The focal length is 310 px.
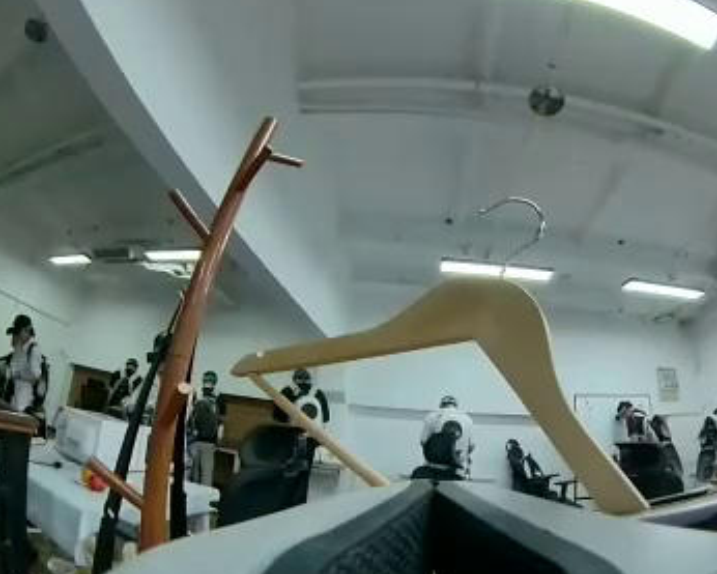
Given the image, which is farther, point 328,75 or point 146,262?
point 146,262

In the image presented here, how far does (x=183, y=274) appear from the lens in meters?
4.055

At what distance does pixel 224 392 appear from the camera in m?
4.469

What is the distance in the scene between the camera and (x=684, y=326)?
11.042ft

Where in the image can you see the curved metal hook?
(517, 199)

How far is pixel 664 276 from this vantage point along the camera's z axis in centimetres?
275.3

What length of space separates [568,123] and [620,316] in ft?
10.896

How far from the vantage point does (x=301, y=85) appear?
223.9cm

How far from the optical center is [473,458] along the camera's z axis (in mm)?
3313

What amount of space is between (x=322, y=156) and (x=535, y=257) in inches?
98.83

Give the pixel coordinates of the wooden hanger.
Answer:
(485, 309)

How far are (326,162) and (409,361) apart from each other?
101.57 inches

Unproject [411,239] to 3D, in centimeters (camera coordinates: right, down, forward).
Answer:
(57.9, -54.4, 348.0)

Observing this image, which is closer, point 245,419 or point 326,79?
point 326,79

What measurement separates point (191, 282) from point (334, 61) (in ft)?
7.821

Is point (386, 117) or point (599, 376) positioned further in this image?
point (599, 376)

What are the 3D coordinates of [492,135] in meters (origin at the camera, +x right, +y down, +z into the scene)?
(1.059, -1.301, 2.366)

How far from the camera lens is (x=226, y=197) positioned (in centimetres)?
52.5

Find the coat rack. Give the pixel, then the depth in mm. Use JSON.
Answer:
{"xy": [181, 388], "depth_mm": 332}

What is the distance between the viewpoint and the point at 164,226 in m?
4.282
